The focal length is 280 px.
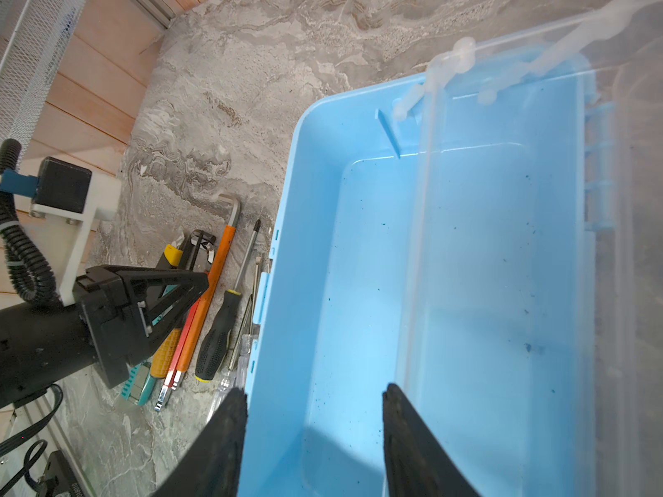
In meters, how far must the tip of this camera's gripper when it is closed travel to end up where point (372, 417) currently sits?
0.126

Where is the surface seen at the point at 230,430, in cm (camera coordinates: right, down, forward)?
(-2.7, 4.5, 7.2)

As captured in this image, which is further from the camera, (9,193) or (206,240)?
(206,240)

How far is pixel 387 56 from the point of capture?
0.264 metres

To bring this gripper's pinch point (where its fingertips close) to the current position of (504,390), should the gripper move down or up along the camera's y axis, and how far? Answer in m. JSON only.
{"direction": "down", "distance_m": 0.028}

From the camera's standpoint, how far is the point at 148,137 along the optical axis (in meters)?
0.461

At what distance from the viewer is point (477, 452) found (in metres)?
0.171

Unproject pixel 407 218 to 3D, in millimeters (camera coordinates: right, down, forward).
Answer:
(57, -22, 218)

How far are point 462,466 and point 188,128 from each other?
475 mm

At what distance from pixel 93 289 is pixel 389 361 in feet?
0.696

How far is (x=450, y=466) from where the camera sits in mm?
66

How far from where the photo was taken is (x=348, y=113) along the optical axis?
0.639ft

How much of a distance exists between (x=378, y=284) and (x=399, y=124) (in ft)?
0.359

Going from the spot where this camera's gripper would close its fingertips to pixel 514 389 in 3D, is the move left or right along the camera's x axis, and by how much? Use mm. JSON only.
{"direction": "right", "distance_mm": 113}

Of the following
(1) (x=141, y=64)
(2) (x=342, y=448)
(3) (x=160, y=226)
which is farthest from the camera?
(1) (x=141, y=64)

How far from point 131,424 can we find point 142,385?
0.063 metres

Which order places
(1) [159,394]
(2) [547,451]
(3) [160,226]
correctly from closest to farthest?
1. (2) [547,451]
2. (1) [159,394]
3. (3) [160,226]

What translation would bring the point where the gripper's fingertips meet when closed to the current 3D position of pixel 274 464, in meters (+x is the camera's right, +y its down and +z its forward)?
(-0.029, 0.087, 0.092)

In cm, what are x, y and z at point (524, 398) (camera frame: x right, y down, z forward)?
(10.7, 7.8, 16.7)

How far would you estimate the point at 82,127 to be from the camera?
0.494 meters

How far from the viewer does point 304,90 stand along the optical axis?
30.6 cm

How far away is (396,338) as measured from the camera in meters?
0.202

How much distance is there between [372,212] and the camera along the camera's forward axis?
23.1 cm

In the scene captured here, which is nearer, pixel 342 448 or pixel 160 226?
pixel 342 448

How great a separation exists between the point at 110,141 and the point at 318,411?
25.25 inches

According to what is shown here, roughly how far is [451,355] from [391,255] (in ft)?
0.243

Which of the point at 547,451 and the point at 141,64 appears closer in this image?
the point at 547,451
